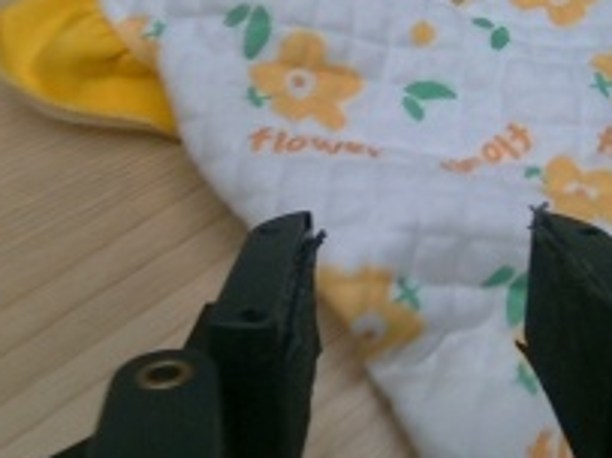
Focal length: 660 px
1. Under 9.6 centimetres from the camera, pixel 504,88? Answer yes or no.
No.
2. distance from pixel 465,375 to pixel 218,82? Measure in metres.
0.096
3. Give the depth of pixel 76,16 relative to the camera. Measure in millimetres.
192
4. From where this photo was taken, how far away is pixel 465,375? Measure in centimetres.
14.0
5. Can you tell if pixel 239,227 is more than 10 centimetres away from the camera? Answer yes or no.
Yes.
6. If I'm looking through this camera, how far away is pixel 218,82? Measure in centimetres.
17.3
